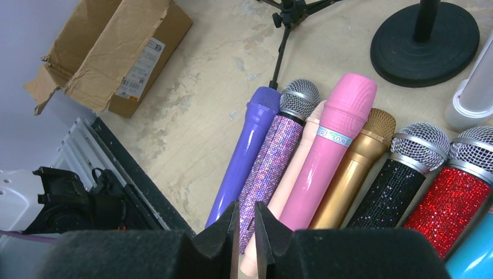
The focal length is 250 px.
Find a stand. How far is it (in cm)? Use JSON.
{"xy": [425, 43], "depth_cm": 29.1}
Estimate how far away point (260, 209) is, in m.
0.12
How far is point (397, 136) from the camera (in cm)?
25.8
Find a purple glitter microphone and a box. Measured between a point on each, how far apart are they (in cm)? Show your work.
Purple glitter microphone: at (300, 96), depth ≈ 31.2 cm
Box: at (117, 42), depth ≈ 41.4 cm
Difference across the image ≈ 30.3 cm
Depth difference = 41.4 − 31.2 = 10.2 cm
Straight-line distance = √(difference across the image² + depth difference²) = √(30.3² + 10.2²) = 32.0 cm
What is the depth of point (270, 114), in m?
0.34
